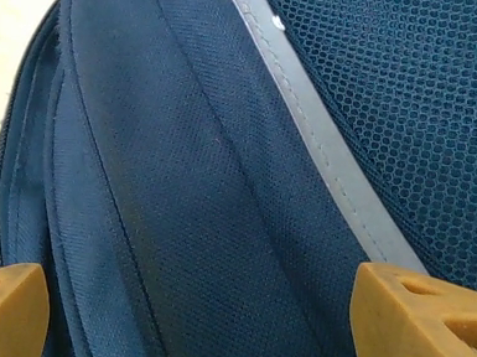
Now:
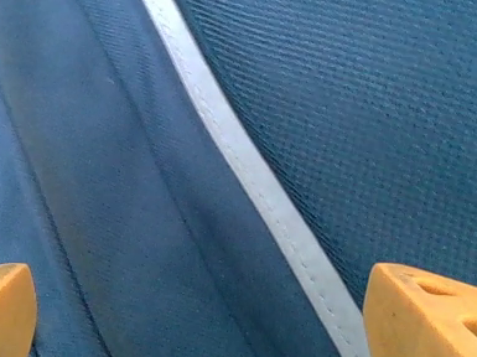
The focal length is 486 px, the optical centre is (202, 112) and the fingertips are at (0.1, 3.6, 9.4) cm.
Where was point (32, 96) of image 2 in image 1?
[130, 156]
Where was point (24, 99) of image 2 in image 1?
[121, 159]
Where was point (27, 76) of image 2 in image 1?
[125, 134]
